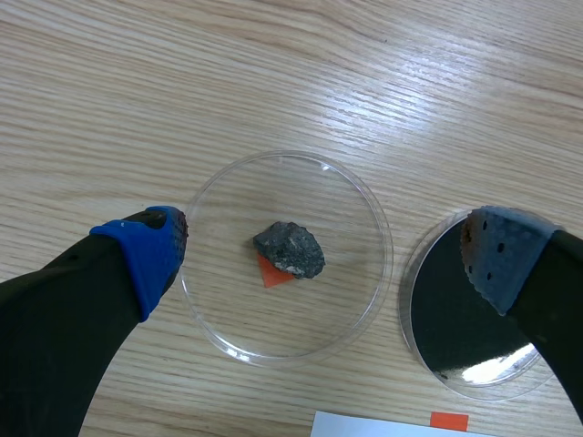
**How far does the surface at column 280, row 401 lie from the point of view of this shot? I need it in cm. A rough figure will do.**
~17 centimetres

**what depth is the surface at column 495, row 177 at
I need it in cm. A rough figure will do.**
~18 centimetres

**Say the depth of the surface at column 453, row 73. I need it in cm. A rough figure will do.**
~18 centimetres

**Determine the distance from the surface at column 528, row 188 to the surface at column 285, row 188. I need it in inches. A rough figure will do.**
~5 inches

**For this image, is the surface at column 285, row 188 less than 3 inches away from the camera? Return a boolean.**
false

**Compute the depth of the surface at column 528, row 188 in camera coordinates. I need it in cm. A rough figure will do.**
~18 centimetres

